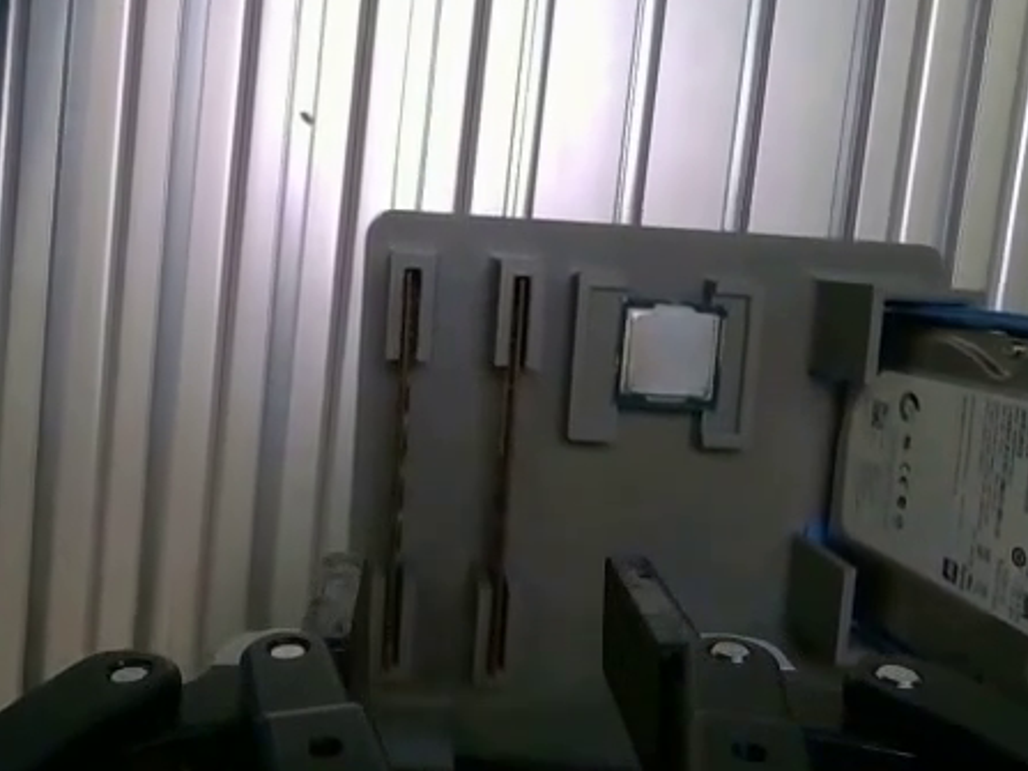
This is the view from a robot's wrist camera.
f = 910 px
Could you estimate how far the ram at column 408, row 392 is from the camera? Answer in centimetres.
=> 31.7 centimetres
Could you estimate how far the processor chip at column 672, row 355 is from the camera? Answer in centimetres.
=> 31.0 centimetres
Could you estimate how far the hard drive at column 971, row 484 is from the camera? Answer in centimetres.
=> 25.1 centimetres
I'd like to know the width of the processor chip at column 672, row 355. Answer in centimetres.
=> 3.3 centimetres
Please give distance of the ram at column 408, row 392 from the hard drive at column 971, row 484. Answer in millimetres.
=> 172 millimetres
